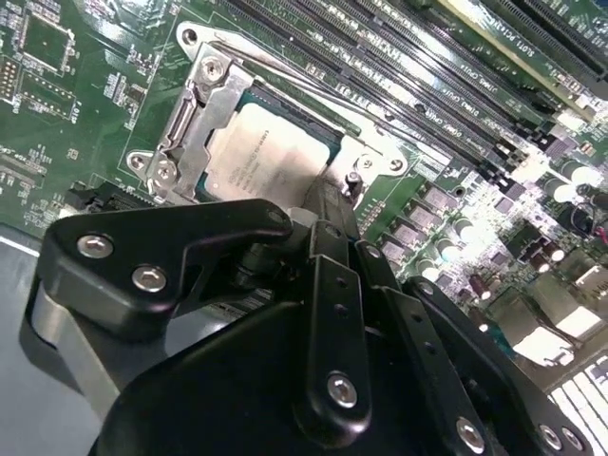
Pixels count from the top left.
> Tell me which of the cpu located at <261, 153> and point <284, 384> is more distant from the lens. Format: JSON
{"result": "cpu located at <261, 153>"}
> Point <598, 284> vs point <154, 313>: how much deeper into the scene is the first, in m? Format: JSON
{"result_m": 0.106}
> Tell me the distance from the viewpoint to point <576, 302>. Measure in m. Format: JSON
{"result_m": 0.165}
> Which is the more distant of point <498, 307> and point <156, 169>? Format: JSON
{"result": "point <498, 307>"}
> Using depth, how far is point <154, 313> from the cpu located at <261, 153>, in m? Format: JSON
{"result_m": 0.096}
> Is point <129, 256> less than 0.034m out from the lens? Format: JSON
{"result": false}
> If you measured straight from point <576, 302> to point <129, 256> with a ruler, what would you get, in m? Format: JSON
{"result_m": 0.183}
